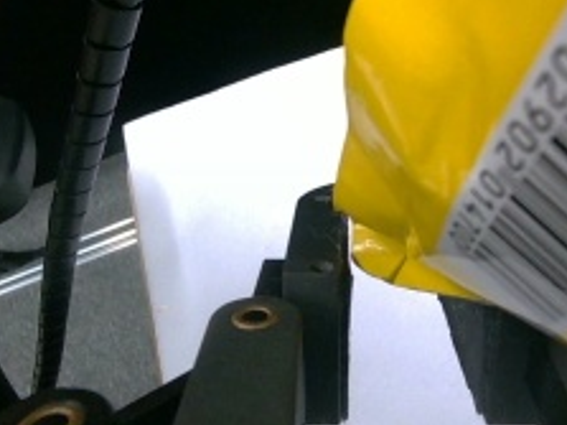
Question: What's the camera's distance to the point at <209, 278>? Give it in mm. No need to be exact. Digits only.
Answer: 279

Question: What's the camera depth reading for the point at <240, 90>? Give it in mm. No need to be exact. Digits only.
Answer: 369

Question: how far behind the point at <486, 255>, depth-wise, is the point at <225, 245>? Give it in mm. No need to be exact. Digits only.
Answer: 211

